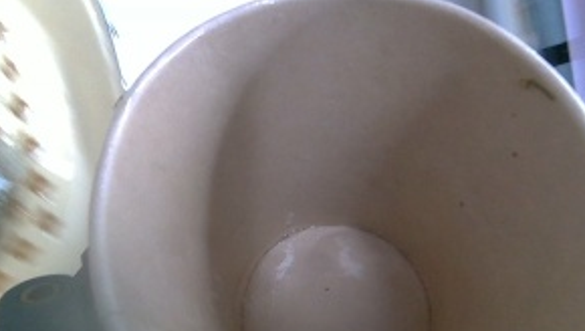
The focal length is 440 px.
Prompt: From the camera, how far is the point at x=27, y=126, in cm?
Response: That's 13.9 centimeters.

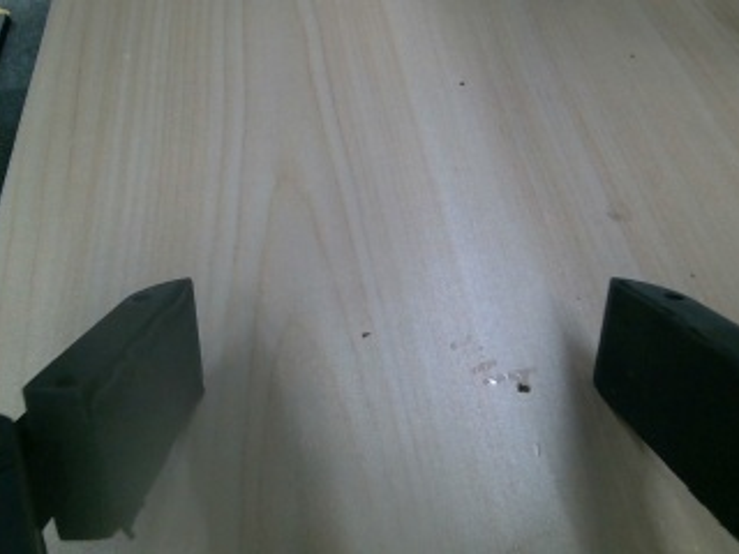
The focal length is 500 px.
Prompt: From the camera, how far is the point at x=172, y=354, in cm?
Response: That's 7.9 centimeters.

